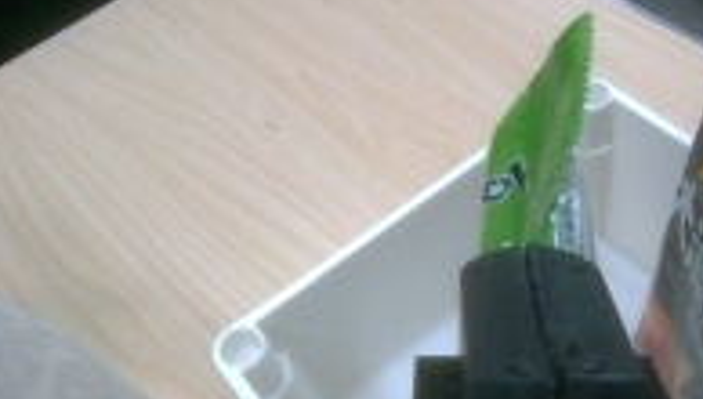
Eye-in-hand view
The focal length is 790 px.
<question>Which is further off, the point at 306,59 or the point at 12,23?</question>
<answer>The point at 12,23, it's more distant.</answer>
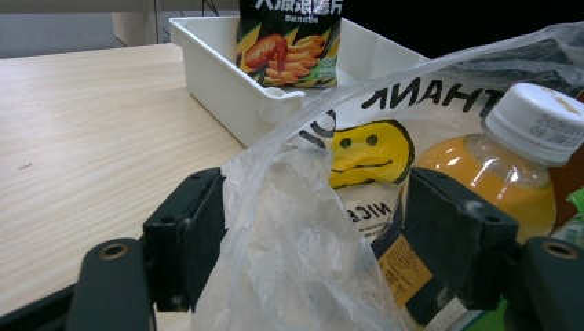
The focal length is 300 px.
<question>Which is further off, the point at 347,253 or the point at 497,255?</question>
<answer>The point at 347,253, it's more distant.</answer>
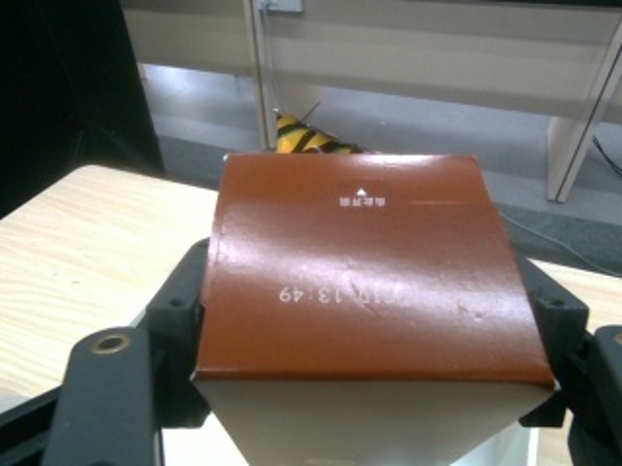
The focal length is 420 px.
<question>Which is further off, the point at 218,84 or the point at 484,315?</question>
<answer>The point at 218,84, it's more distant.</answer>
